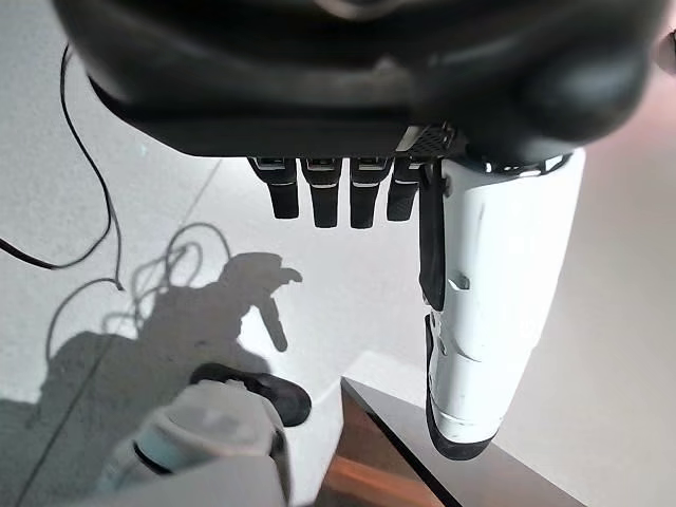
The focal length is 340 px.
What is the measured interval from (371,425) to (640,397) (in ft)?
2.19

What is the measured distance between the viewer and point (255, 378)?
0.52m

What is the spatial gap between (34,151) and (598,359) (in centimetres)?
112.6

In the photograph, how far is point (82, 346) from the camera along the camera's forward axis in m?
0.47

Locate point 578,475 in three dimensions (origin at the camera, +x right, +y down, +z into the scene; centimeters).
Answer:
(44.7, 44.2, 67.4)

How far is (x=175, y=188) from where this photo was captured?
21.85 inches

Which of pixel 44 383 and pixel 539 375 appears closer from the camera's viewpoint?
pixel 44 383

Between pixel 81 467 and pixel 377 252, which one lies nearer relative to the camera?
pixel 81 467

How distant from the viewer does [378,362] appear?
1.961 feet

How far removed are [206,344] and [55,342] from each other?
0.19 metres

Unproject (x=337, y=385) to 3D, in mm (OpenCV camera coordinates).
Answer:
(-20, 221, 563)

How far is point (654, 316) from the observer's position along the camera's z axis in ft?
2.84

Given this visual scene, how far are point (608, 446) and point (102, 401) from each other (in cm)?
92.8

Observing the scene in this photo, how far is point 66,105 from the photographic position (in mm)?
539

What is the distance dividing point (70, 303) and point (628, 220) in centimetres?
124.3

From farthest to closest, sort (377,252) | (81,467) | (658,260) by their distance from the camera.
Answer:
(658,260)
(377,252)
(81,467)

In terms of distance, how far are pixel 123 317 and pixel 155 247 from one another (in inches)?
4.27

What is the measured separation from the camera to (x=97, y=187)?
1.706 feet

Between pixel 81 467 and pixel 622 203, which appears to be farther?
pixel 622 203

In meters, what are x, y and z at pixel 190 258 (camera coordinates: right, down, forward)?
(-0.248, 0.013, 0.534)

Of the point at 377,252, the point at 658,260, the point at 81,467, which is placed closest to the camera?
the point at 81,467

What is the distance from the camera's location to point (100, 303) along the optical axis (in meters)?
0.48

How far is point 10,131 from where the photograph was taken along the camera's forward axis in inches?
19.89
